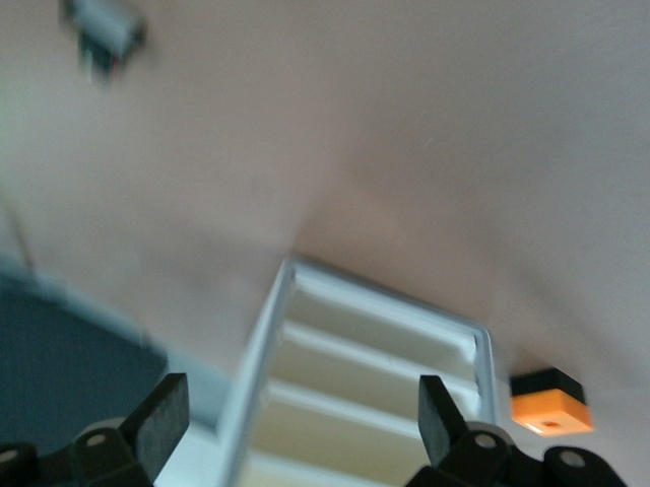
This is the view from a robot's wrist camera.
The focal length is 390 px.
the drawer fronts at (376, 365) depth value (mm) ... 452
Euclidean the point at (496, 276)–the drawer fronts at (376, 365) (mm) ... 169
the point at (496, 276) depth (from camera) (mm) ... 440
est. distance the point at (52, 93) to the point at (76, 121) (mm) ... 30
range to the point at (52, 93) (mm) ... 370
